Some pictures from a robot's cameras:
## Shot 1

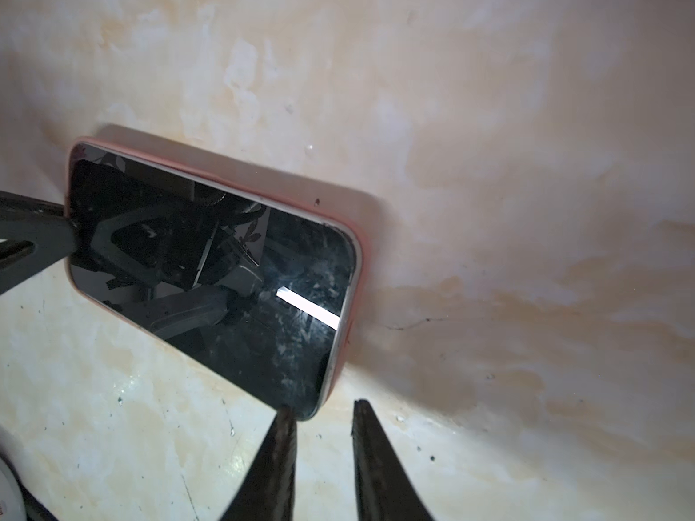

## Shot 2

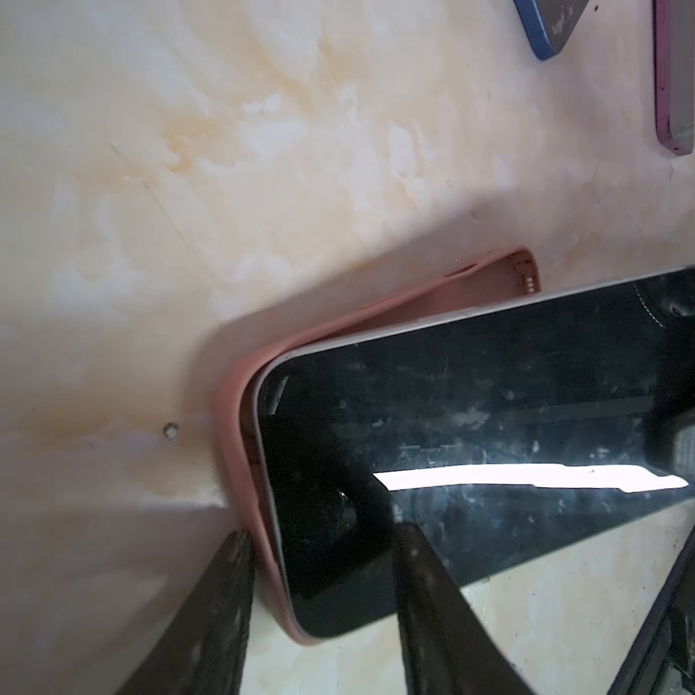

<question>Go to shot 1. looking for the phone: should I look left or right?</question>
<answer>Left</answer>
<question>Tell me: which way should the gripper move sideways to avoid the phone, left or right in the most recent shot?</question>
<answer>Left</answer>
